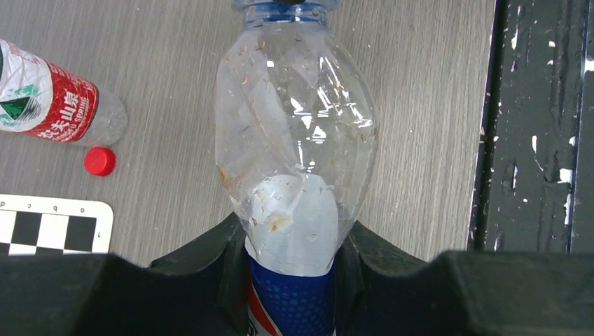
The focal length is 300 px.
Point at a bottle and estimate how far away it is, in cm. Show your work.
Pixel: (56, 108)
Opposite edges: (51, 140), (65, 71)
Apparent size = √((65 − 51)² + (140 − 71)²) = 70 px
True size ≈ 6.3 cm
Distance = focal length × true size ÷ apparent size = 300 × 6.3 ÷ 70 = 27.0 cm
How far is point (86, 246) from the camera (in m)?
0.324
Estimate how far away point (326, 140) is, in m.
0.080
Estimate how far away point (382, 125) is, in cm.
27.9
